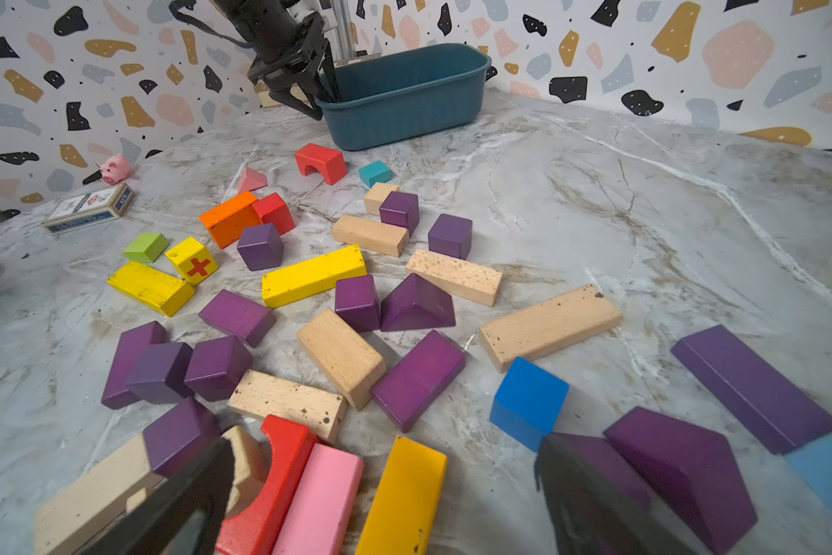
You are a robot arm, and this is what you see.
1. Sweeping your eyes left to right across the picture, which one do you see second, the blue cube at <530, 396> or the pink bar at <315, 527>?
The blue cube
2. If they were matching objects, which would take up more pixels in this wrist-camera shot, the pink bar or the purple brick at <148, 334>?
The pink bar
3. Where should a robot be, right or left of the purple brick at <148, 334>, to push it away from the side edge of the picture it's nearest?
Left
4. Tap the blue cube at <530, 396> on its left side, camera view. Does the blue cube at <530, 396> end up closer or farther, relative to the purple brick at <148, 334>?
Farther
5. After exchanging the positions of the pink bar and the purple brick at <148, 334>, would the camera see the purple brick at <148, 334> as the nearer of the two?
Yes
